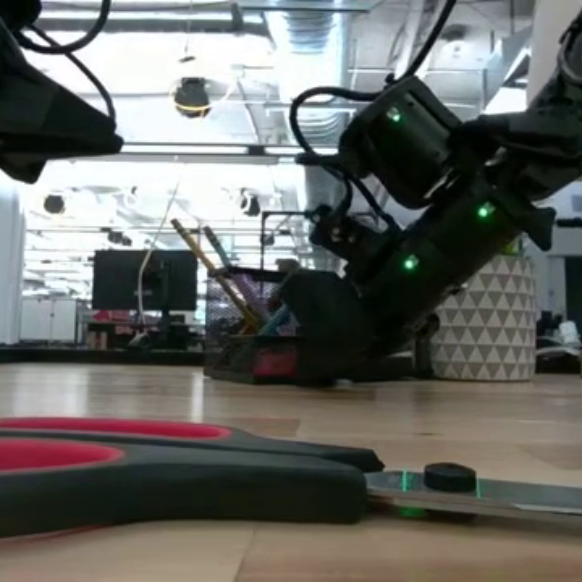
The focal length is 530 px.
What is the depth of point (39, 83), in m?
0.30
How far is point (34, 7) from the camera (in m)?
0.35
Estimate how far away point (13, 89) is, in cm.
30.1
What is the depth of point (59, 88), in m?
0.31
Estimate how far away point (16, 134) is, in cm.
33.8
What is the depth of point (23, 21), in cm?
35.1
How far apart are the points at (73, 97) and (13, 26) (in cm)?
9.4
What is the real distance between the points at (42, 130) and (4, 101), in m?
0.02
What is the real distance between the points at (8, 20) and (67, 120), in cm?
9.9
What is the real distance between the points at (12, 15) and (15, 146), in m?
0.09
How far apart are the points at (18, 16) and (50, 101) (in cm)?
9.3
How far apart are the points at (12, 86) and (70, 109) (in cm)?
3.2
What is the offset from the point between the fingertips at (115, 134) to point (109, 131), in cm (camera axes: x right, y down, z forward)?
0.2, 0.2, -1.5
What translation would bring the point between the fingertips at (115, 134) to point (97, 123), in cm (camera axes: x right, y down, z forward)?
-0.4, -0.2, -1.7
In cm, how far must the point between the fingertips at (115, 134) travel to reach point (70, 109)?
3.0
